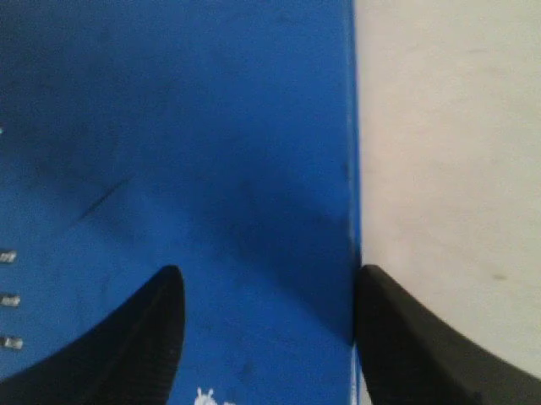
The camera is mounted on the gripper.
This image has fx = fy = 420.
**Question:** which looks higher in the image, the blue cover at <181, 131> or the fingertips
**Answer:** the blue cover at <181, 131>

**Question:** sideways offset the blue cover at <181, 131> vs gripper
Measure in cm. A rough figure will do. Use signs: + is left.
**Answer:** 3

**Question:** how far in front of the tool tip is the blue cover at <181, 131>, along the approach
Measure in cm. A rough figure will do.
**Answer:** 4

